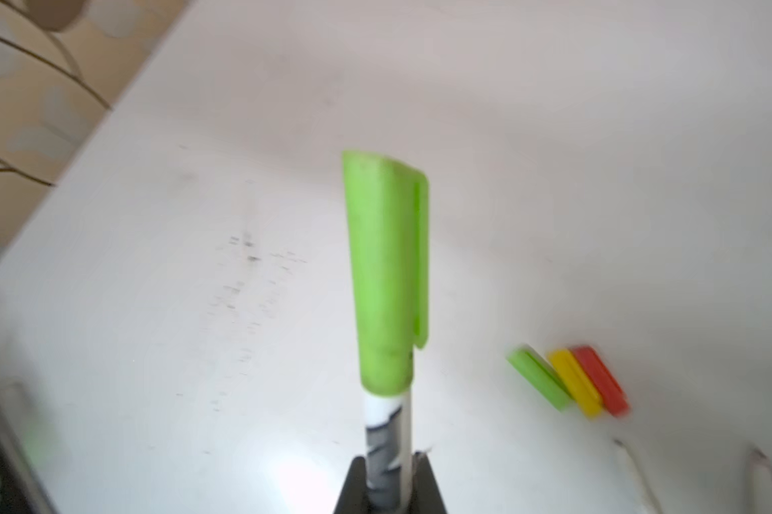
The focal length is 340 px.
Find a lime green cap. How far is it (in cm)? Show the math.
Position in the image: (387, 189)
Endpoints: (384, 156), (401, 393)
Apparent size = √((401 − 384)² + (393 − 156)²) = 238 px
Physical size ≈ 4.1 cm
Depth = focal length × physical size ÷ apparent size = 340 × 4.1 ÷ 238 = 5.9 cm
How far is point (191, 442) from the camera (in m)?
0.275
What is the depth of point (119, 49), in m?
0.497
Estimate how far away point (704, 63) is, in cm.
25.1
